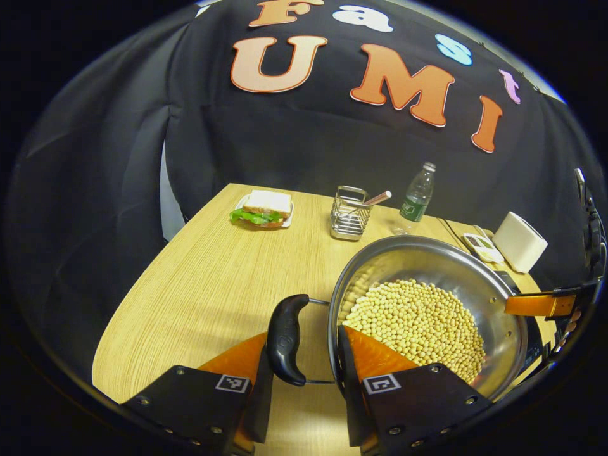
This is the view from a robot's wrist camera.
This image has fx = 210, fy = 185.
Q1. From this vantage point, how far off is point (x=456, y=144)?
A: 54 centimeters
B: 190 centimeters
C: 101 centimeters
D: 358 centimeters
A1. A

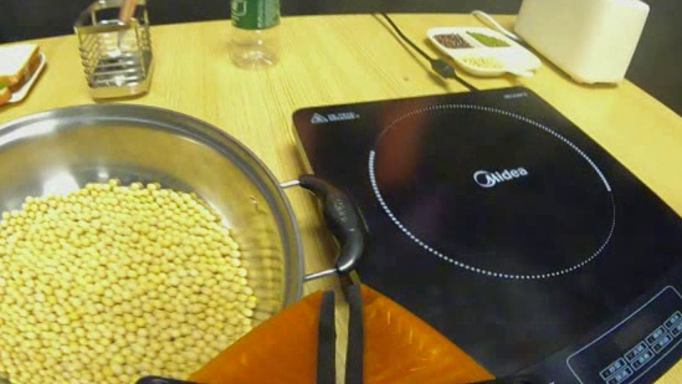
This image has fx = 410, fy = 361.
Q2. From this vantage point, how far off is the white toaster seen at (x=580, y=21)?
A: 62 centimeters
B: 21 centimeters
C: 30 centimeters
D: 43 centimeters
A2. D

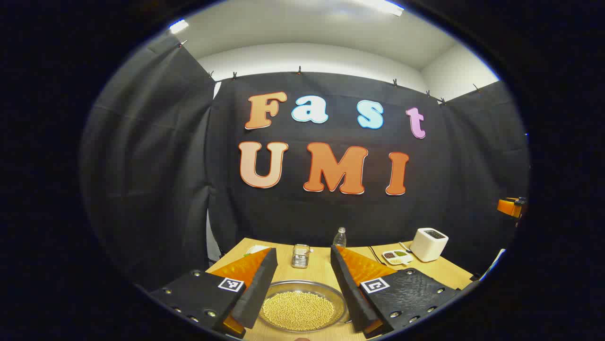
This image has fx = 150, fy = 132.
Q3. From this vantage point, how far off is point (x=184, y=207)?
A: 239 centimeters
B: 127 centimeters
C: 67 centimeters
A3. C

